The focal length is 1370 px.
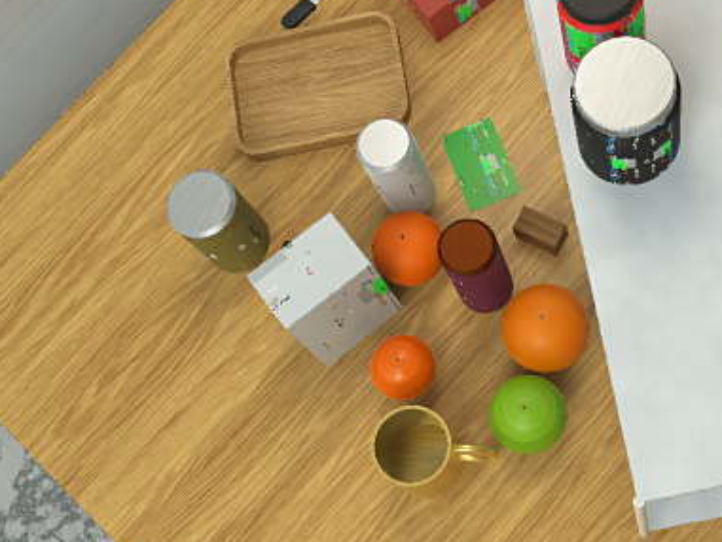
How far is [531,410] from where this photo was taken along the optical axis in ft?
3.924

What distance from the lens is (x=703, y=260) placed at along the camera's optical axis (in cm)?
103.3

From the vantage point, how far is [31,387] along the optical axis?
137.7 centimetres

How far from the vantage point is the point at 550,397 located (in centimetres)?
120.4

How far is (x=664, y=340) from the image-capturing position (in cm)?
102.2

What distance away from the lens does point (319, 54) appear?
141.0cm

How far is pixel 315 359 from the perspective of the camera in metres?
1.322

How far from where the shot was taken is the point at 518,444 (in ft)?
3.954

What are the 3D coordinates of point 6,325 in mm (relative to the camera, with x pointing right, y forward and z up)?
(-354, 1402, -54)

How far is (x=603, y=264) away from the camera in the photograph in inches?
41.29

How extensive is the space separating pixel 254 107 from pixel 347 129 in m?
0.110

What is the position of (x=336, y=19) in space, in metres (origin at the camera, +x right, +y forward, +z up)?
(-0.025, 1.397, 0.255)

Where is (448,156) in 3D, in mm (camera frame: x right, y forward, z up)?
(86, 1350, 113)
